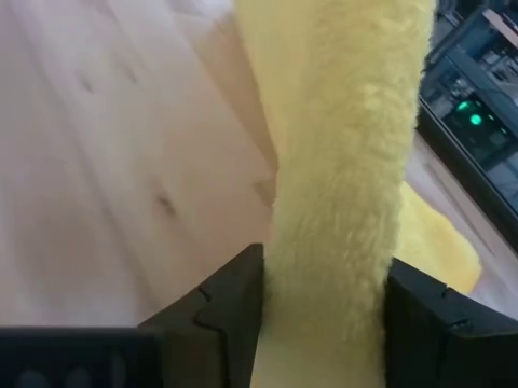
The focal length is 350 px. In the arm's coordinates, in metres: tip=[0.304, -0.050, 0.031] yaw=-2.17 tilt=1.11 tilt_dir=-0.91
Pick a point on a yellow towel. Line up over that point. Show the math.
Yellow towel: at (329, 291)
Going straight down, the gripper lands at: (310, 255)
Gap right in the image: about -0.007 m (measured parallel to the ground, though from here the point appears right of the landing spot)
Gap up in the image: about -0.019 m
Image right, in the arm's axes = (cos(yaw), sin(yaw)) = (cos(-2.17), sin(-2.17)) = (-0.564, -0.826)
Image up, in the arm's axes = (-sin(yaw), cos(yaw)) = (0.826, -0.564)
Move = gap right * image right + gap up * image up = -0.007 * (-0.564, -0.826) + (-0.019) * (0.826, -0.564) = (-0.012, 0.016) m
New position = tip + move = (0.304, -0.050) + (-0.012, 0.016) = (0.292, -0.034) m
Distance to move = sqrt((-0.012)^2 + 0.016^2) = 0.02000 m
Already lined up (within 0.02 m)? 0.02000 >= 0.02, so no
